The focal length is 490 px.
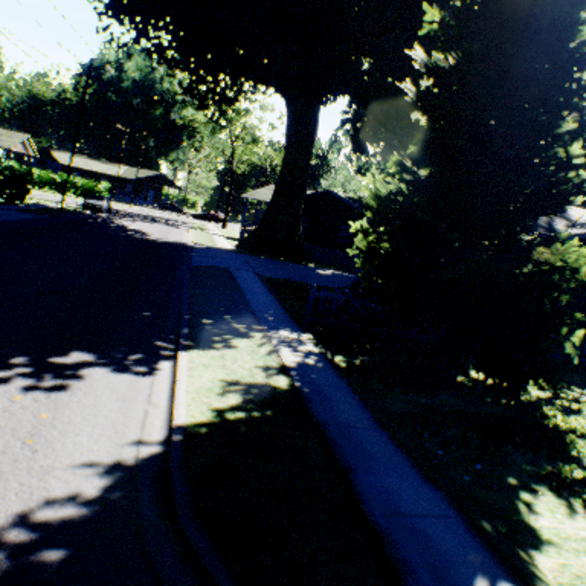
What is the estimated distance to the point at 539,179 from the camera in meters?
10.1

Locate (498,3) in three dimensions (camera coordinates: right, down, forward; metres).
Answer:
(4.23, -5.95, 9.09)

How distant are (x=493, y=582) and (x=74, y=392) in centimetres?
578

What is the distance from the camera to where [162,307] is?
13.8 metres

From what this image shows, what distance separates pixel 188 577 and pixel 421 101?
10.3 metres

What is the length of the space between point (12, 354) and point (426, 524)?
22.2 feet

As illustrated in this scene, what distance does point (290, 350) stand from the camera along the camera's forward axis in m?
11.6

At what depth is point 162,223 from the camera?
50.7 m

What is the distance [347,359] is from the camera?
481 inches

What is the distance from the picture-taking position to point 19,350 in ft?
28.4

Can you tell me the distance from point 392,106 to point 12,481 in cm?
3719

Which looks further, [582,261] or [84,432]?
[582,261]

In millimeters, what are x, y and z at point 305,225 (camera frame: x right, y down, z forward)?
(1393, -6971, 48306)

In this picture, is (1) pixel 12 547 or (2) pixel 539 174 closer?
(1) pixel 12 547

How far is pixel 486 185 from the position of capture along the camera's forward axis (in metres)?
9.85

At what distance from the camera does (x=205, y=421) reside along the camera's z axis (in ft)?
23.2

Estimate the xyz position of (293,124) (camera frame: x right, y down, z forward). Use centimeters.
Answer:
(10, -1360, 3775)

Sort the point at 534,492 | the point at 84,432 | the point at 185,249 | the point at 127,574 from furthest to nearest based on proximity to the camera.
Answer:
the point at 185,249, the point at 534,492, the point at 84,432, the point at 127,574

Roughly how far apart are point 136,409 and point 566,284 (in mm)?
8634

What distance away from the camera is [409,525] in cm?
552

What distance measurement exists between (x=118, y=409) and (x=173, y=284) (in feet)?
35.0

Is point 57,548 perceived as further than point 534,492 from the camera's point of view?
No

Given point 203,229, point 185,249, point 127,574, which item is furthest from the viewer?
point 203,229
